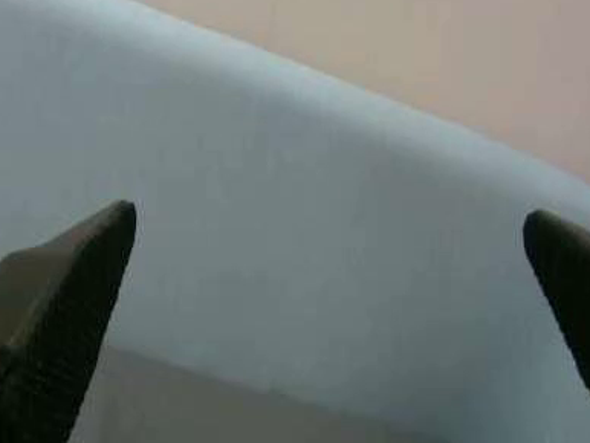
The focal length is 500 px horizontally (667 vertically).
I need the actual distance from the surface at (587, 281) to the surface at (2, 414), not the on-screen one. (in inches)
4.2 inches

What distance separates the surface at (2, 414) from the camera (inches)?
2.8 inches

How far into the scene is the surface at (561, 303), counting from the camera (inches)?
4.3 inches

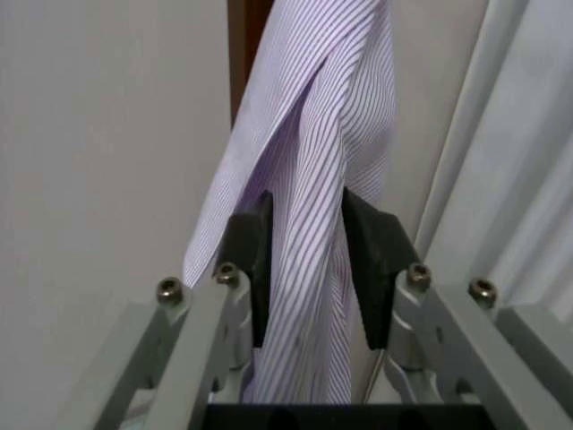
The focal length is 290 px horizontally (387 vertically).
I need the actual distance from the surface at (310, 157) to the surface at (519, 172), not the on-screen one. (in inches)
19.0 inches

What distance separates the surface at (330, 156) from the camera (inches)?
4.8 inches

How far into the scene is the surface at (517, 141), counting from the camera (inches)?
17.4 inches

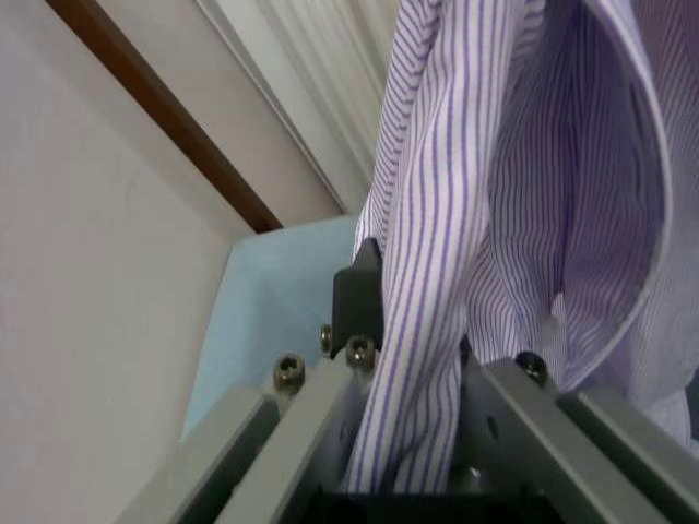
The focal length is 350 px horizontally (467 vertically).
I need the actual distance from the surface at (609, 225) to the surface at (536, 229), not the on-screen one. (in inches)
1.1 inches

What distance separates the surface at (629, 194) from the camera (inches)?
4.8 inches

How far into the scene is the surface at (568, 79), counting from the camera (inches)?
5.2 inches

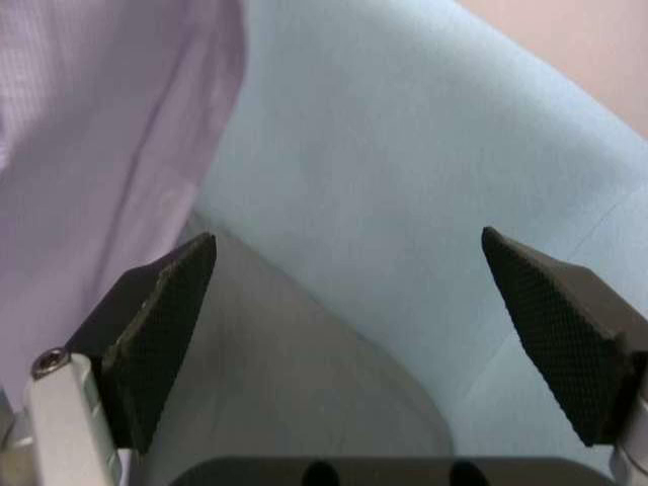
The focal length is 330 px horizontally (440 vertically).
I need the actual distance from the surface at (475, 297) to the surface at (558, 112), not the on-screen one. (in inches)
7.9 inches

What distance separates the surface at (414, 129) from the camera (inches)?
17.3 inches

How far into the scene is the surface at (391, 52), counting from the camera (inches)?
17.0 inches

